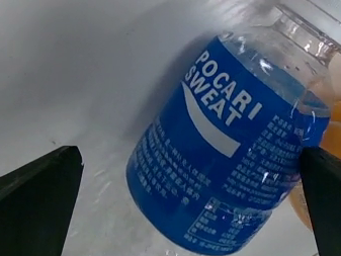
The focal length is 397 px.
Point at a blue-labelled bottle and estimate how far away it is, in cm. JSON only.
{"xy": [227, 146], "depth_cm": 13.3}
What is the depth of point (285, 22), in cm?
14.2
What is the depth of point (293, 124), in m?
0.131
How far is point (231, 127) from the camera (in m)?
0.132
